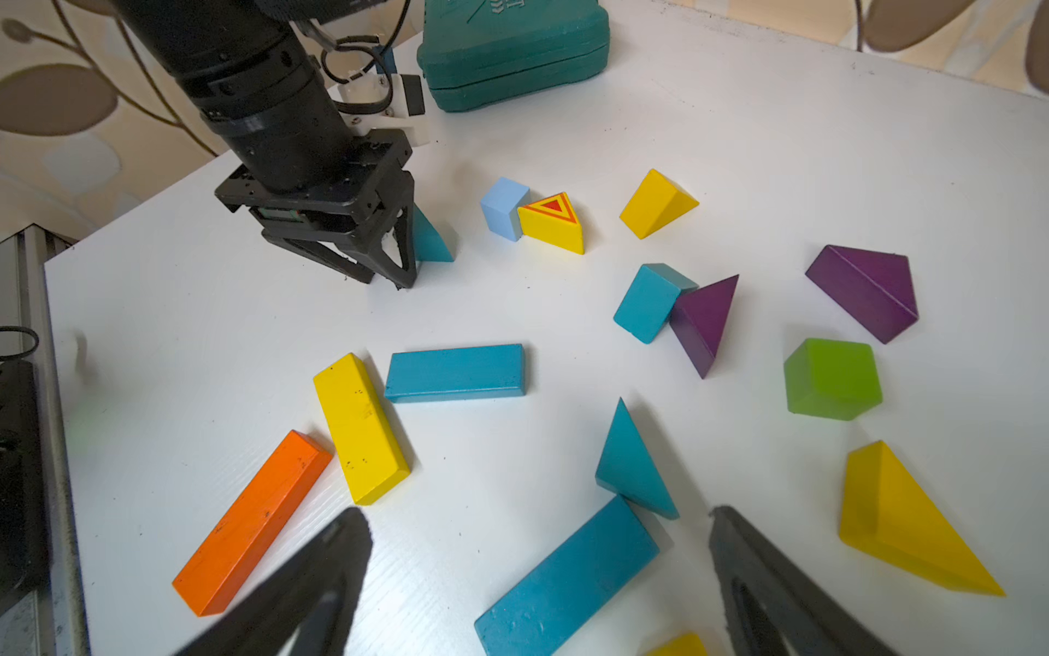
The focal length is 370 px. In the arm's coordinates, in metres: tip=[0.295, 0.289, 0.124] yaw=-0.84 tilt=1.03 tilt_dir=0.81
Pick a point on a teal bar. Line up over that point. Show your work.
Teal bar: at (455, 372)
Where the gripper would land: (563, 550)
Offset right in the image ≈ -0.067 m
Offset up in the image ≈ 0.093 m
Image right, in the arm's axes = (cos(yaw), sin(yaw)) = (cos(-0.84), sin(-0.84)) = (0.667, -0.745)
Image up, in the arm's axes = (-sin(yaw), cos(yaw)) = (0.745, 0.667)
Move = offset right · image right + offset up · image up = -0.067 · (0.667, -0.745) + 0.093 · (0.745, 0.667) = (0.025, 0.112) m
New position = tip + move = (0.295, 0.289) + (0.025, 0.112) = (0.320, 0.401) m
Length of the move = √(0.025² + 0.112²) = 0.115 m
Lined up already (within 0.02 m)? 0.115 ≥ 0.02, so no
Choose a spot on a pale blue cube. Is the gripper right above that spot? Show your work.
Pale blue cube: at (502, 208)
Where the gripper would land: (563, 550)
Offset right in the image ≈ -0.038 m
Offset up in the image ≈ 0.213 m
Image right, in the arm's axes = (cos(yaw), sin(yaw)) = (cos(-0.84), sin(-0.84)) = (0.667, -0.745)
Image up, in the arm's axes = (-sin(yaw), cos(yaw)) = (0.745, 0.667)
Move = offset right · image right + offset up · image up = -0.038 · (0.667, -0.745) + 0.213 · (0.745, 0.667) = (0.133, 0.170) m
New position = tip + move = (0.295, 0.289) + (0.133, 0.170) = (0.428, 0.459) m
Length of the move = √(0.133² + 0.170²) = 0.216 m
Lined up (within 0.02 m)? 0.216 ≥ 0.02, so no
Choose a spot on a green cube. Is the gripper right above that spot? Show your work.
Green cube: at (831, 377)
Where the gripper would land: (563, 550)
Offset right in the image ≈ 0.139 m
Offset up in the image ≈ 0.070 m
Image right, in the arm's axes = (cos(yaw), sin(yaw)) = (cos(-0.84), sin(-0.84)) = (0.667, -0.745)
Image up, in the arm's axes = (-sin(yaw), cos(yaw)) = (0.745, 0.667)
Move = offset right · image right + offset up · image up = 0.139 · (0.667, -0.745) + 0.070 · (0.745, 0.667) = (0.145, -0.057) m
New position = tip + move = (0.295, 0.289) + (0.145, -0.057) = (0.440, 0.232) m
Length of the move = √(0.145² + (-0.057)²) = 0.156 m
Lined up (within 0.02 m)? 0.156 ≥ 0.02, so no
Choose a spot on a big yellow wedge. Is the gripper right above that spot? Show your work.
Big yellow wedge: at (903, 527)
Where the gripper would land: (563, 550)
Offset right in the image ≈ 0.143 m
Offset up in the image ≈ 0.007 m
Image right, in the arm's axes = (cos(yaw), sin(yaw)) = (cos(-0.84), sin(-0.84)) = (0.667, -0.745)
Image up, in the arm's axes = (-sin(yaw), cos(yaw)) = (0.745, 0.667)
Move = offset right · image right + offset up · image up = 0.143 · (0.667, -0.745) + 0.007 · (0.745, 0.667) = (0.101, -0.102) m
New position = tip + move = (0.295, 0.289) + (0.101, -0.102) = (0.396, 0.187) m
Length of the move = √(0.101² + (-0.102)²) = 0.144 m
Lined up (within 0.02 m)? 0.144 ≥ 0.02, so no
